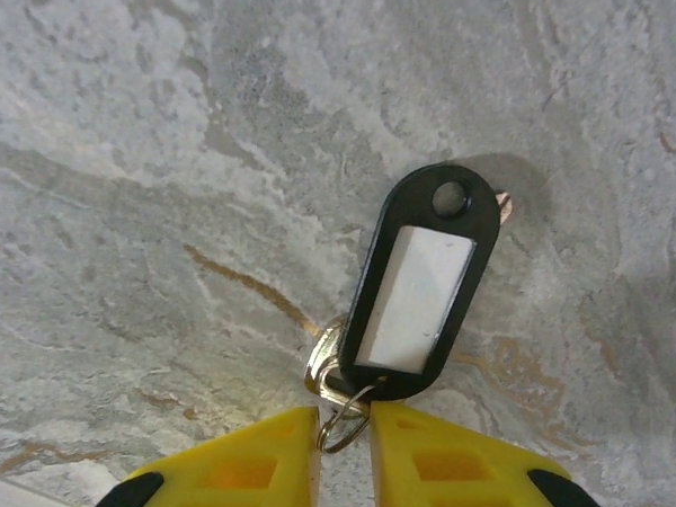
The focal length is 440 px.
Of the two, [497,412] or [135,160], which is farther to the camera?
[497,412]

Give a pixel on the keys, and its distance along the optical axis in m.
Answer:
(418, 284), 0.080 m

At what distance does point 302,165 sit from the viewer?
0.072 meters

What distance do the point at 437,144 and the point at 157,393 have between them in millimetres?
70

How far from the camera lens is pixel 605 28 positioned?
7.1 centimetres

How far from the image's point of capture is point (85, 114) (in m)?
0.064

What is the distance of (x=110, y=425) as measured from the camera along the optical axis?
8.7cm

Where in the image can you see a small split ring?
(343, 426)

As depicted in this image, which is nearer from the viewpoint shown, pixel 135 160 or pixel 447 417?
pixel 135 160

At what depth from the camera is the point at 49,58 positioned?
0.061 meters

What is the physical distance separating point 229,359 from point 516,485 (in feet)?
0.175

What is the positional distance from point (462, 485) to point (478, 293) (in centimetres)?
3.8

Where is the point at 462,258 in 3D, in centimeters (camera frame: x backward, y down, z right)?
(-7.9, 0.1, 2.2)

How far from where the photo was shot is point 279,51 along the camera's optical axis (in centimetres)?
6.5

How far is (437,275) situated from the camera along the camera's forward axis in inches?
3.15

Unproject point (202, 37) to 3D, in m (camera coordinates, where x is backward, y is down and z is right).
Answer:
(-0.063, -0.031, -0.019)

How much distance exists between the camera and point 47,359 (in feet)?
0.258

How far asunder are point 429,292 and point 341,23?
0.154ft

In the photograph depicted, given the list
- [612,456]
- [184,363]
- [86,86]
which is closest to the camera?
[86,86]
